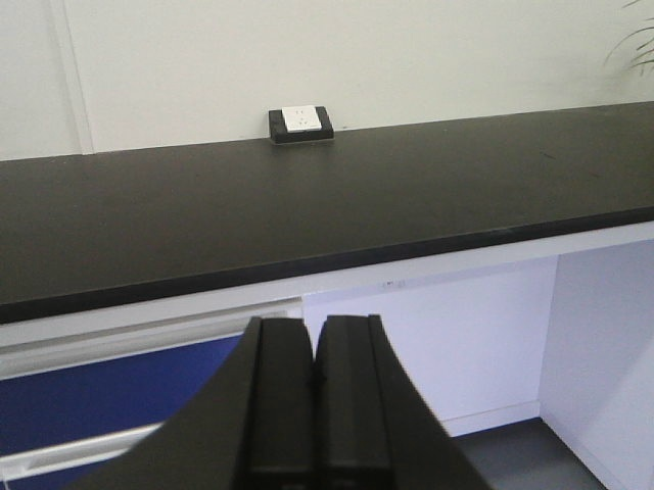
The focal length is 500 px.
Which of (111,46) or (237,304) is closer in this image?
(237,304)

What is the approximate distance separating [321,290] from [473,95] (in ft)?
3.13

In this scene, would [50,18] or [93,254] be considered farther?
[50,18]

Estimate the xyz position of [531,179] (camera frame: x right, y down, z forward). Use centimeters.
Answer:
(36.2, -7.3, 84.7)

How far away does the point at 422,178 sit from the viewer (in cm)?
88.0

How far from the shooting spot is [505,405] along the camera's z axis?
4.294 feet

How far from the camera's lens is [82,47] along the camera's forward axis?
1.10 m

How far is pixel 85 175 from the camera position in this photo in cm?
99.1

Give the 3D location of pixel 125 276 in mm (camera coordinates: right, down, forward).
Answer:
(-214, 60, 576)

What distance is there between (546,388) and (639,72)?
95.0cm

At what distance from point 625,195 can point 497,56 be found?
72.0cm

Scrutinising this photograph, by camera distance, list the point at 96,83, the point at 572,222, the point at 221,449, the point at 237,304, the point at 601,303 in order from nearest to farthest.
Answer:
the point at 221,449
the point at 237,304
the point at 572,222
the point at 601,303
the point at 96,83

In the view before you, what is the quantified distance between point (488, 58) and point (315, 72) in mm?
475

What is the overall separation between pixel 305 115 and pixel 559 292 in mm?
728

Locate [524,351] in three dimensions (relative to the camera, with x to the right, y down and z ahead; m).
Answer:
(0.519, 0.318, 1.257)

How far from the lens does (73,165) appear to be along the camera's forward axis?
3.506 ft

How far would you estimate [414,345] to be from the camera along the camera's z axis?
1171 millimetres

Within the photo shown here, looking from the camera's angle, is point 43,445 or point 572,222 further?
point 572,222

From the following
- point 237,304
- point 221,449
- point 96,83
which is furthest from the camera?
point 96,83

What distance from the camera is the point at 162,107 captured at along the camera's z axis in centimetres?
118.6

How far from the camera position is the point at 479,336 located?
120.9 cm

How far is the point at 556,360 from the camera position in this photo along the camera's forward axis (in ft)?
4.04

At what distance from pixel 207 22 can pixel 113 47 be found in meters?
0.21
